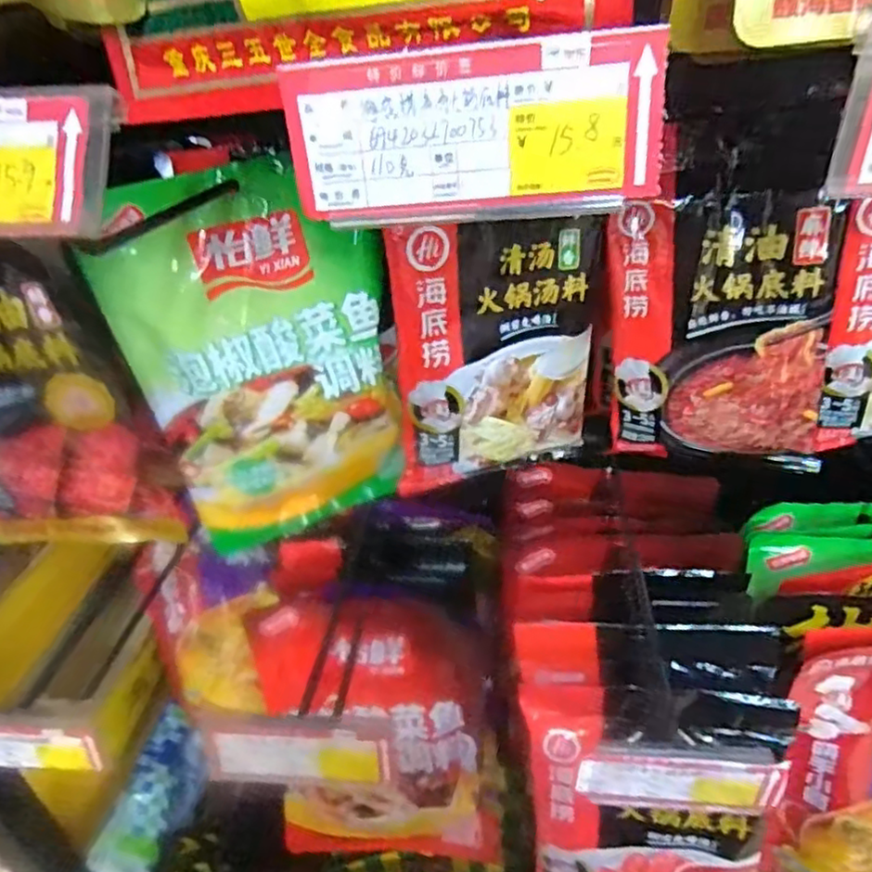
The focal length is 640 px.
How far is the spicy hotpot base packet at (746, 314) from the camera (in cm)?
43.3
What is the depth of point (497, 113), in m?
0.166
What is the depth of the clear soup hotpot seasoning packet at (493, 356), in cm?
43.3
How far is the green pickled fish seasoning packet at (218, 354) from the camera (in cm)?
42.1
